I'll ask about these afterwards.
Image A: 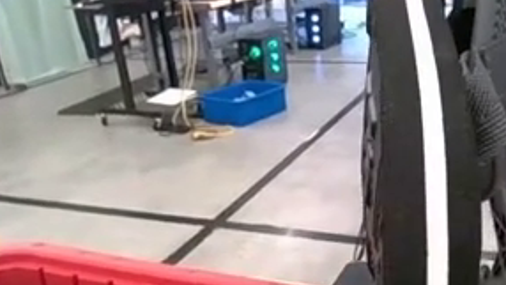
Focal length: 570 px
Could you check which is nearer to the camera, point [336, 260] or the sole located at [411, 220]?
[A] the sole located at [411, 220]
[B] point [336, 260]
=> A
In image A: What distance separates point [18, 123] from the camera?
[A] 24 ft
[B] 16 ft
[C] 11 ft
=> B
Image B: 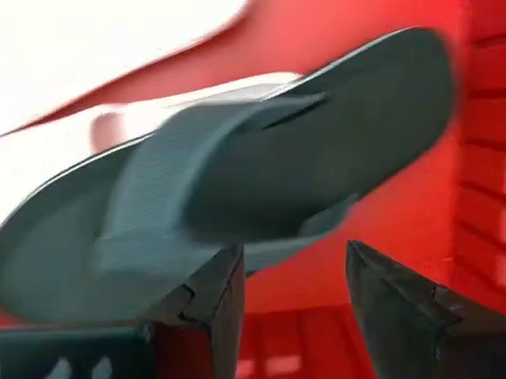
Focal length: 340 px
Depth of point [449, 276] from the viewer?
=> 1 ft.
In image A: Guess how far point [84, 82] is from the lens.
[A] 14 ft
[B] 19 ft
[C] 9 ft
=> B
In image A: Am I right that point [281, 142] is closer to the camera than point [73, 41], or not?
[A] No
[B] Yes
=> B
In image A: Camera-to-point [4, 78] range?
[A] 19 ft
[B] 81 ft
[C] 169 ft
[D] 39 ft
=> A
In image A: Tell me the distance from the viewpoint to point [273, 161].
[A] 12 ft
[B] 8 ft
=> A
